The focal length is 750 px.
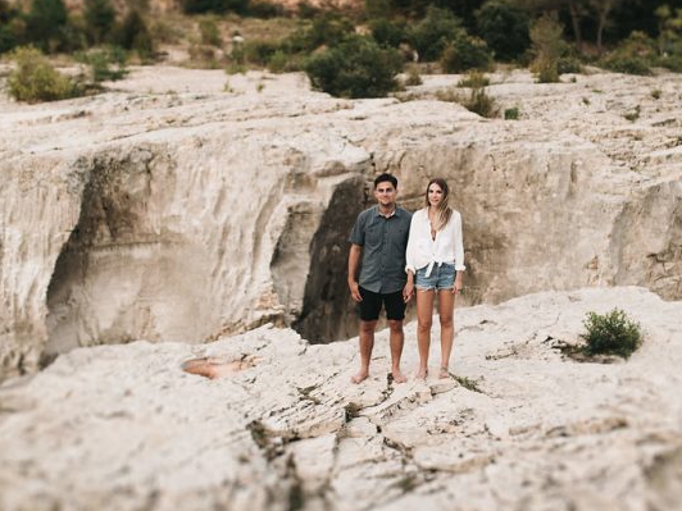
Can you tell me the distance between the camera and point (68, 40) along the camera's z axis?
1920 cm

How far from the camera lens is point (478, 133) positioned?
25.7 feet

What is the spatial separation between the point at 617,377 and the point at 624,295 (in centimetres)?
217

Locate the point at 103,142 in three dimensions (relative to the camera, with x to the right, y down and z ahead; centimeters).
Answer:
(-231, -110, 746)

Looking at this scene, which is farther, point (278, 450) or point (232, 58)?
point (232, 58)

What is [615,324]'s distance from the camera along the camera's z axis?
564cm

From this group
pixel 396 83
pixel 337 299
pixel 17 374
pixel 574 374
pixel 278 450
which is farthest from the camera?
pixel 396 83

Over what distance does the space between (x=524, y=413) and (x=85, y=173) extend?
452 cm

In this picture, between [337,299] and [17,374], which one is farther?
[337,299]

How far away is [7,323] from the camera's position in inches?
253

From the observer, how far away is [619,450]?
12.6 ft

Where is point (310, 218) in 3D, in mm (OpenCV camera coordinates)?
(-280, -353, 7114)

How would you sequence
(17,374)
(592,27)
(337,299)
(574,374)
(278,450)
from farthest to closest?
(592,27), (337,299), (17,374), (574,374), (278,450)

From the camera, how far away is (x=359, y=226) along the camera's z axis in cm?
528

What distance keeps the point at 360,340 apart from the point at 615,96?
6.44 metres

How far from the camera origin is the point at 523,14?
19339 mm

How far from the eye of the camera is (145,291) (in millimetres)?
7201

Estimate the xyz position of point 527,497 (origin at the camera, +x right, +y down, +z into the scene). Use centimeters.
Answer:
(90, 117, 362)

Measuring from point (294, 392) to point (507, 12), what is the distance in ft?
53.4

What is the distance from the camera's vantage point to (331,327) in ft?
24.7

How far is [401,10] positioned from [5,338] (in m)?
21.6

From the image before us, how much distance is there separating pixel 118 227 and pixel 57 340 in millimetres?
1198

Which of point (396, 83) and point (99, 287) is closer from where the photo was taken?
point (99, 287)
